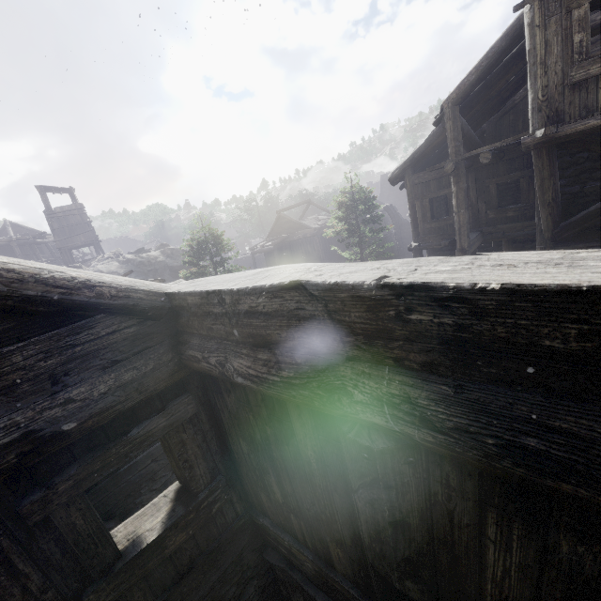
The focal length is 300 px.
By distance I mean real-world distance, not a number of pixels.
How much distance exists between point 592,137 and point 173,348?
890 cm

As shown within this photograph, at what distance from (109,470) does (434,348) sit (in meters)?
2.70

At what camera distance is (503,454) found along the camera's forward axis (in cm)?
101

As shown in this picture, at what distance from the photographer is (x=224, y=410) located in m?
2.98

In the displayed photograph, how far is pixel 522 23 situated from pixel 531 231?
615 cm

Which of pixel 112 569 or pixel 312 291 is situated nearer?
pixel 312 291

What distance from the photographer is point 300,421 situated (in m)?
2.08

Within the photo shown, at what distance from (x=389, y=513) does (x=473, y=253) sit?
597 inches

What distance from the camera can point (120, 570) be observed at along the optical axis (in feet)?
8.60

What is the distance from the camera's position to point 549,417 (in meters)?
0.92

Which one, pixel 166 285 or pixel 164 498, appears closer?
pixel 166 285

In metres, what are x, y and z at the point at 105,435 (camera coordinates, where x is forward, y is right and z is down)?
(2.45, -1.59, 1.10)

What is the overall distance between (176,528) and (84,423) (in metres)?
1.59

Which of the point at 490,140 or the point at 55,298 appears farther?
the point at 490,140

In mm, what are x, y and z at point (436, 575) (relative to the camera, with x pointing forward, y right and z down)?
(1821, 822, 1665)

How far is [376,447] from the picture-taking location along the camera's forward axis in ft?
4.88

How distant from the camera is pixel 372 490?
166 centimetres

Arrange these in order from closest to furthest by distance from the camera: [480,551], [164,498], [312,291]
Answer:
[312,291] < [480,551] < [164,498]

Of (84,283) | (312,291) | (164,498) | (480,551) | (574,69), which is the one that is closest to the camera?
(312,291)

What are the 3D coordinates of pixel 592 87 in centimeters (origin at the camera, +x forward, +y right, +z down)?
(575, 558, -407)

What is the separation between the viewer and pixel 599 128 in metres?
5.79

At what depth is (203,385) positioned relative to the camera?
123 inches

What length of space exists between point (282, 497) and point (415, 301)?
2714mm
